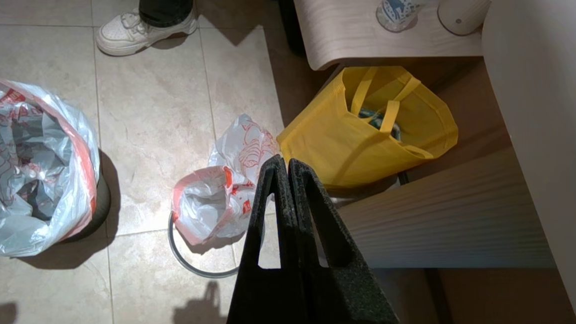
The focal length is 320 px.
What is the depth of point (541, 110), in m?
0.18
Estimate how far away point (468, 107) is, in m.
0.78
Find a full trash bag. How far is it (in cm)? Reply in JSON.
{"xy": [212, 200], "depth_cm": 76.7}
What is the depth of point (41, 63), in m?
0.85
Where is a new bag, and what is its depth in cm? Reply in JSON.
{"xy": [7, 164], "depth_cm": 64.2}
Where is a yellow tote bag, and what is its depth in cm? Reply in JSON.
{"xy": [367, 130], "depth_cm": 62.5}
